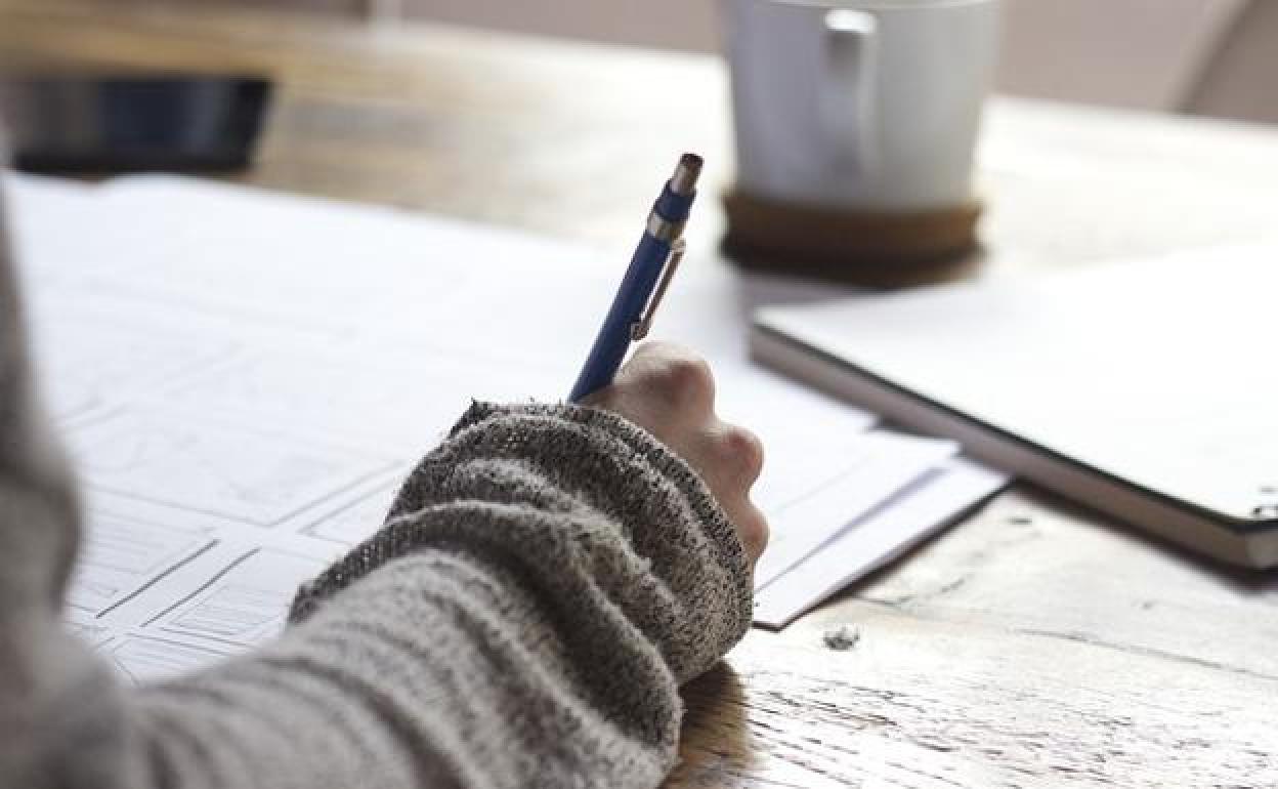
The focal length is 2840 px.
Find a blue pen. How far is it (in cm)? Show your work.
Position in the image: (643, 279)
Edges: (573, 402), (699, 156)
Size in the image = √((699 − 573)² + (402 − 156)²) = 276 px
Physical size ≈ 7.9 cm
Distance from the camera = focal length × physical size / size in the image = 2840 × 7.9 / 276 = 81.3 cm
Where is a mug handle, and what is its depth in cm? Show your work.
Position in the image: (849, 88)
Edges: (849, 8), (849, 173)
Size in the image = 173 − 8 = 165 px
Physical size ≈ 6.5 cm
Distance from the camera = focal length × physical size / size in the image = 2840 × 6.5 / 165 = 111.9 cm
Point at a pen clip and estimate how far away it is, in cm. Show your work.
Position in the image: (659, 290)
Edges: (635, 339), (683, 239)
Size in the image = √((683 − 635)² + (339 − 239)²) = 111 px
Physical size ≈ 3.2 cm
Distance from the camera = focal length × physical size / size in the image = 2840 × 3.2 / 111 = 81.9 cm
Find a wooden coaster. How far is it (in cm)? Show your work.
Position in the image: (849, 241)
Edges: (726, 236), (974, 248)
Size in the image = √((974 − 726)² + (248 − 236)²) = 248 px
Physical size ≈ 10.3 cm
Distance from the camera = focal length × physical size / size in the image = 2840 × 10.3 / 248 = 118.0 cm
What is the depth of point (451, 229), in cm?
121.4
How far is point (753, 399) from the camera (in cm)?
99.3
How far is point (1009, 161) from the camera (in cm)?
135.7
